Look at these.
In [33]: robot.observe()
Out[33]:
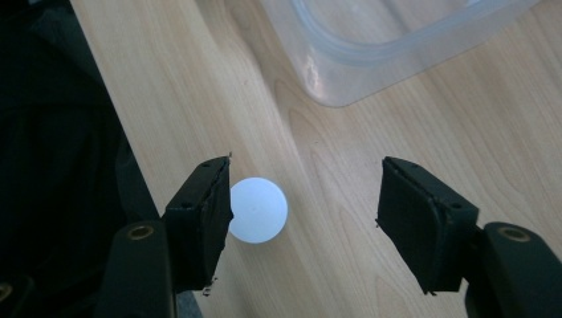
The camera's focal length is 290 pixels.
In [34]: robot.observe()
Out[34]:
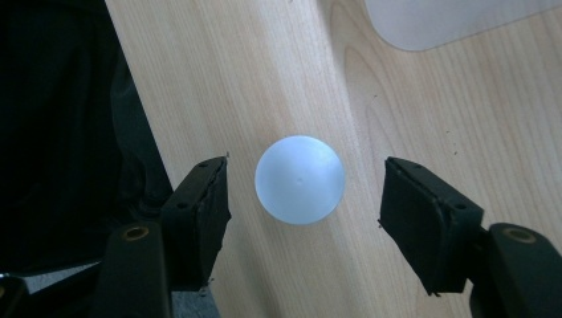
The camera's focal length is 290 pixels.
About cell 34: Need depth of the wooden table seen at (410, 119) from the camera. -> Roughly 17.8 centimetres.
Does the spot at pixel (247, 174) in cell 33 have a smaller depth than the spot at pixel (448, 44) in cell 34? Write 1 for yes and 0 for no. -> 0
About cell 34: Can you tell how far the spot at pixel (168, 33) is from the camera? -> Roughly 17.9 centimetres.
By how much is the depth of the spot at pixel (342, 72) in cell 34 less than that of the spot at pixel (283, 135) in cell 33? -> 5.8 centimetres.
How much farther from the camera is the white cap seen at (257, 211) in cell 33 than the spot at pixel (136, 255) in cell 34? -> 11.6 centimetres.
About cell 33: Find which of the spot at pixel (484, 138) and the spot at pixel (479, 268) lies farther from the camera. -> The spot at pixel (484, 138).
